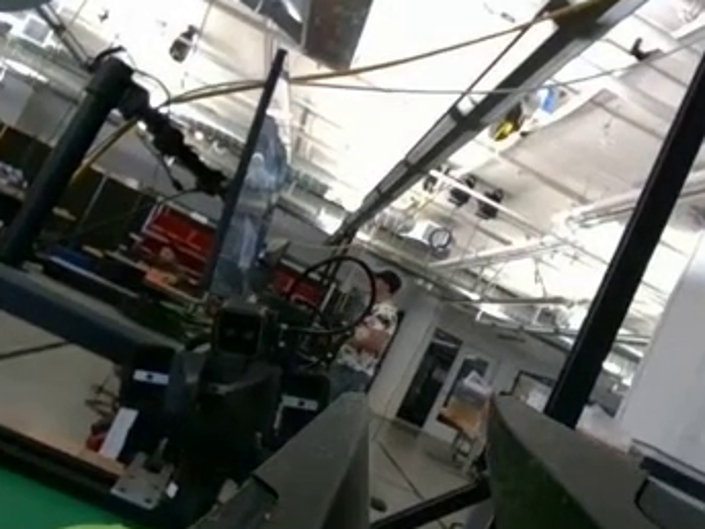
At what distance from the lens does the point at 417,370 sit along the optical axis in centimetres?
500.8

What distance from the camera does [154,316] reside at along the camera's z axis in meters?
1.294

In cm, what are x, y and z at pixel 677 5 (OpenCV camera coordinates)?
(141.1, -112.3, 290.1)

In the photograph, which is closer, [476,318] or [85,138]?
[85,138]

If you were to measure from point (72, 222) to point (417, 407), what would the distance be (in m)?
2.668

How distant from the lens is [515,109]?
3.889m

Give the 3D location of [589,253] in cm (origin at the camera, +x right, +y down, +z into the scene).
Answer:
(182.1, -8.4, 506.7)

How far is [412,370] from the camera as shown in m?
5.000

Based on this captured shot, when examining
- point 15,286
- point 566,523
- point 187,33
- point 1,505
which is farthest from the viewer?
point 187,33

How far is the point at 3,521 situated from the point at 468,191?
4883mm

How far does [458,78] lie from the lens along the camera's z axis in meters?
4.009

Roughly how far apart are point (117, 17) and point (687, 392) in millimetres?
4308

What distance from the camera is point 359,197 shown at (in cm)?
524.9

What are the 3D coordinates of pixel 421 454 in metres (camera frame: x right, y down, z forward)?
(0.474, 1.308, 4.496)

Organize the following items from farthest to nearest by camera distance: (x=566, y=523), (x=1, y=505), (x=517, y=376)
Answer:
(x=517, y=376), (x=1, y=505), (x=566, y=523)

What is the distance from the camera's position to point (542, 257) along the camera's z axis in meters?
5.239

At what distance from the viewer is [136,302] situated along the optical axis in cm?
131.1

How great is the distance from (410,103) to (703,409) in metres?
2.564

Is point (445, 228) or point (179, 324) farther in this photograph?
point (445, 228)

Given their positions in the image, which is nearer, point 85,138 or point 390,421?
point 85,138

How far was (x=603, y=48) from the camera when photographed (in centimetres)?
328.6

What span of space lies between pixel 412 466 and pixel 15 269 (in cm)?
354.3

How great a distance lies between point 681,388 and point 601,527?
3.836 meters
